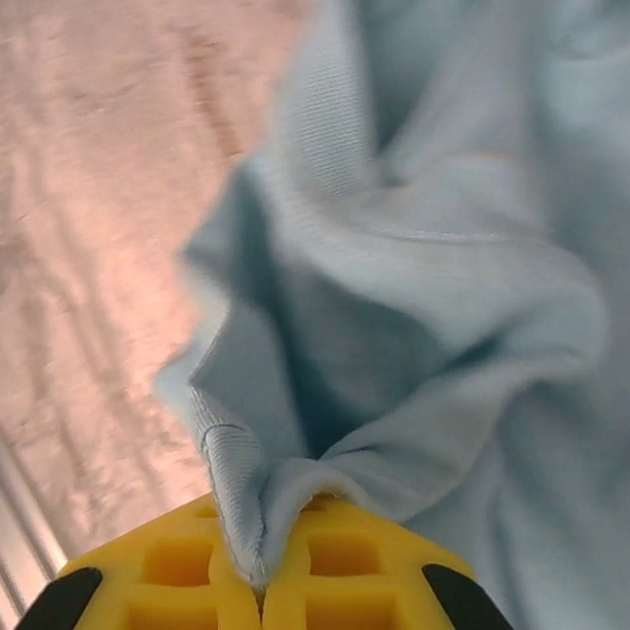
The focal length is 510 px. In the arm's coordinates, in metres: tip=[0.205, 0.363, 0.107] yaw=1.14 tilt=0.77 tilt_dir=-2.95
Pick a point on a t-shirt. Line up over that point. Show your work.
T-shirt: at (462, 263)
Spot straight below the gripper: (391, 458)
Gap right in the picture ~ 0.035 m
Gap up in the picture ~ 0.049 m
Picture right, in the arm's axes = (cos(yaw), sin(yaw)) = (cos(1.14), sin(1.14)) = (0.418, 0.909)
Picture up, in the arm's axes = (-sin(yaw), cos(yaw)) = (-0.909, 0.418)
Move = gap right * picture right + gap up * picture up = 0.035 * (0.418, 0.909) + 0.049 * (-0.909, 0.418) = (-0.030, 0.052) m
Target = tip + move = (0.205, 0.363) + (-0.030, 0.052) = (0.175, 0.415) m
Length of the move = sqrt((-0.030)**2 + 0.052**2) = 0.060 m
Already lined up (within 0.02 m)? 0.060 >= 0.02, so no
